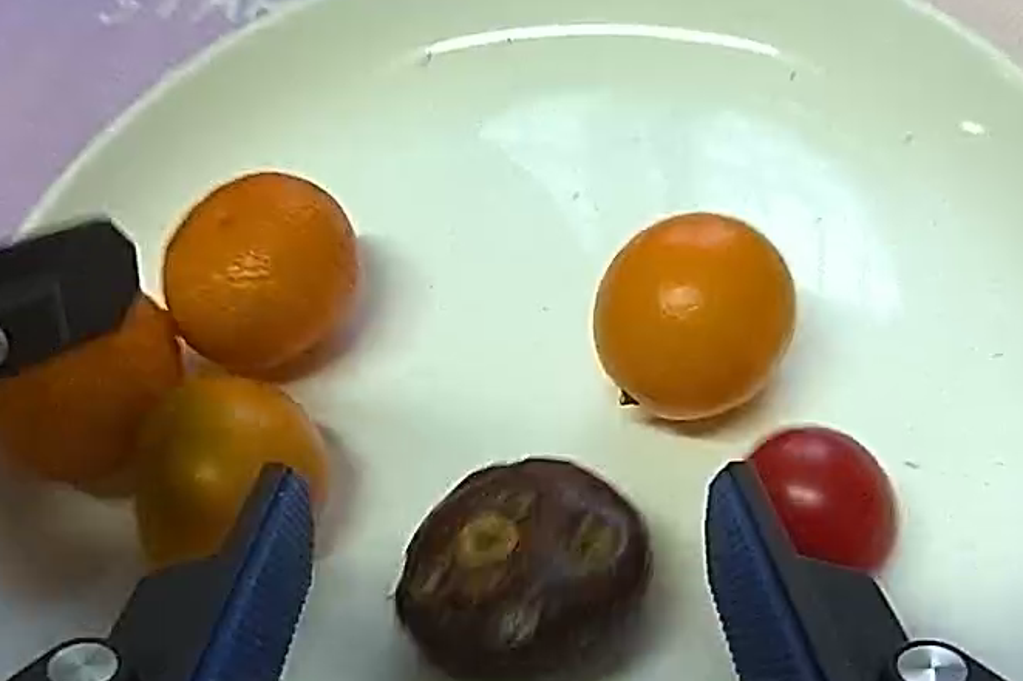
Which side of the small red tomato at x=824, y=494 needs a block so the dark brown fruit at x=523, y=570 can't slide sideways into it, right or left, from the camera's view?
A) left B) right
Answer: A) left
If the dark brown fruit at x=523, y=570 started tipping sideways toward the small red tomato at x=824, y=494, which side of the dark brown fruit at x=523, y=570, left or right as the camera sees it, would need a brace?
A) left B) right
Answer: B) right
